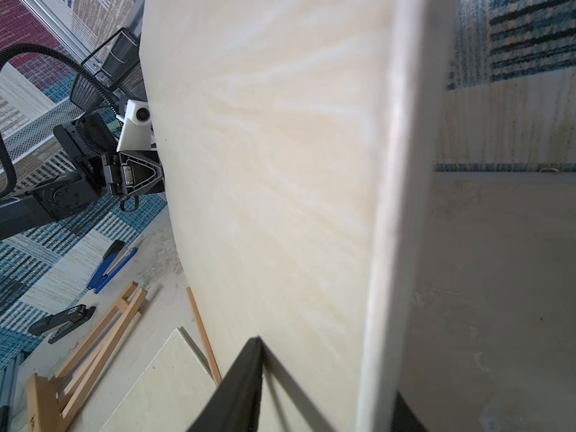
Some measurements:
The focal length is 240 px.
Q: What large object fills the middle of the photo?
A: A pale wooden board
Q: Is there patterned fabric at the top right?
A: Yes, there is blue and white patterned fabric at the top right.
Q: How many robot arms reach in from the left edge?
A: One
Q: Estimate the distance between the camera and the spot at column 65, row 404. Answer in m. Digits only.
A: 0.495
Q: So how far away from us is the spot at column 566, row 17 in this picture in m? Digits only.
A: 0.198
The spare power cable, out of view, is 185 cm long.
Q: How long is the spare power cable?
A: The spare power cable is 185 cm long.
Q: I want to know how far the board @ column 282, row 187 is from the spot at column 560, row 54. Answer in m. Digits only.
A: 0.340
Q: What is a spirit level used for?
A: A spirit level is used to check whether a surface is horizontal or vertical.
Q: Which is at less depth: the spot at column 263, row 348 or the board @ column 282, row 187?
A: board @ column 282, row 187
